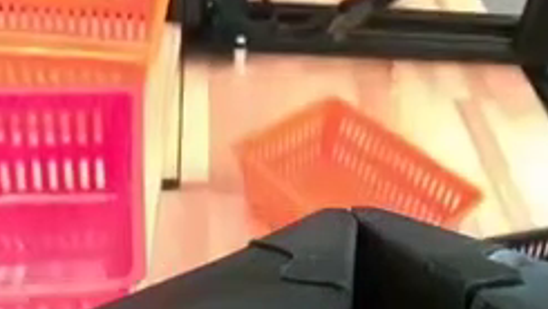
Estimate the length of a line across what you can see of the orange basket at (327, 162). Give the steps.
Actual size ≈ 14.3 cm
Edges: (240, 164), (435, 161)
Apparent size = √((435 − 240)² + (164 − 161)²) = 195 px
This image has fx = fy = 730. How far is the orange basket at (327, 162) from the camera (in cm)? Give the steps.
Depth = focal length × actual size / apparent size = 730 × 14.3 / 195 = 53.5 cm
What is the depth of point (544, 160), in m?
0.684
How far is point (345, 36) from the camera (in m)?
0.772
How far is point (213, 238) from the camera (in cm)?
51.5
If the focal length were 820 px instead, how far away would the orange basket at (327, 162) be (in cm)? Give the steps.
Depth = focal length × actual size / apparent size = 820 × 14.3 / 195 = 60.1 cm
